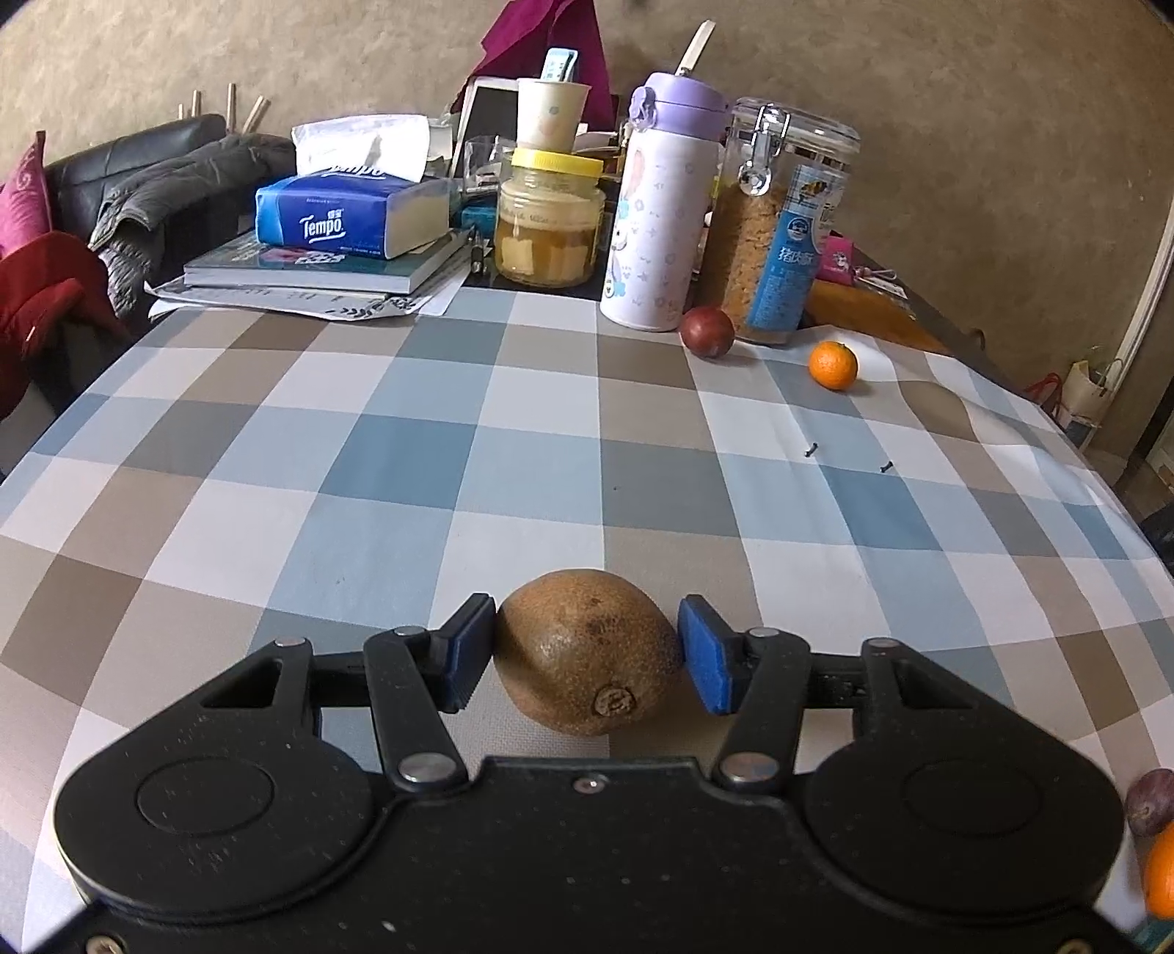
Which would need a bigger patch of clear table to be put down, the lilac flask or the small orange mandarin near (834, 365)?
the lilac flask
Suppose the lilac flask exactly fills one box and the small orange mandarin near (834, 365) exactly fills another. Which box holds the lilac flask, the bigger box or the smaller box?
the bigger box
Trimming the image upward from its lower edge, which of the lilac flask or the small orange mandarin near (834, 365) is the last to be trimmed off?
the lilac flask
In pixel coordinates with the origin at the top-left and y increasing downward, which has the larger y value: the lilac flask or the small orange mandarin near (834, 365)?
the small orange mandarin
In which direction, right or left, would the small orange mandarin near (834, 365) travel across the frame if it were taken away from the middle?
right
